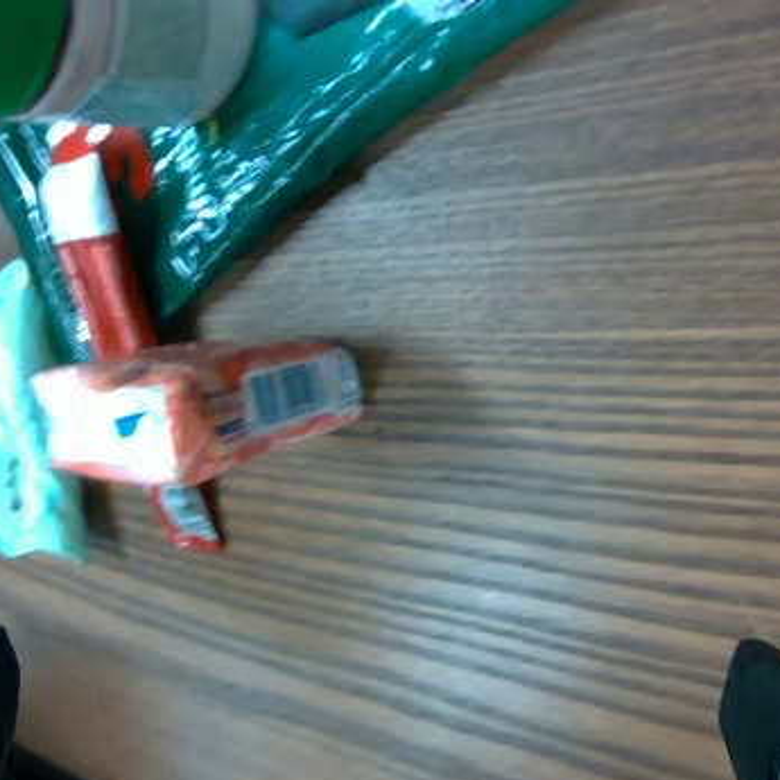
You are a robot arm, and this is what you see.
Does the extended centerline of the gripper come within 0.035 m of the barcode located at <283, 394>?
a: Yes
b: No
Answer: a
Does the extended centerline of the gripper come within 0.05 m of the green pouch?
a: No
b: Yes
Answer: a
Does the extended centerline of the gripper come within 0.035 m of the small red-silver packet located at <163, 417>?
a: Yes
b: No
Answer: b
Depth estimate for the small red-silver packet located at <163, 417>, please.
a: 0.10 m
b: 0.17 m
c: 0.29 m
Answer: b
